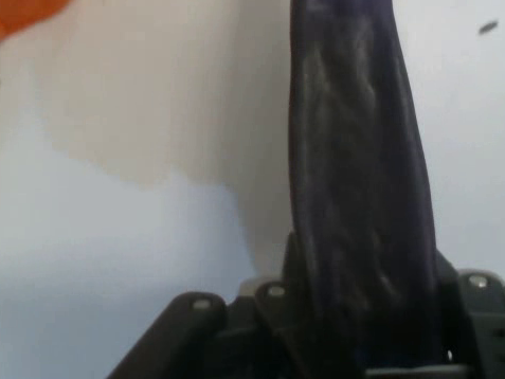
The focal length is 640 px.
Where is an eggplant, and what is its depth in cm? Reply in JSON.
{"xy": [359, 179], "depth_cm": 15.6}
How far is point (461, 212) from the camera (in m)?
0.252
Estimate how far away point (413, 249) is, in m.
0.151
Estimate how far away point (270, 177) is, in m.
0.245
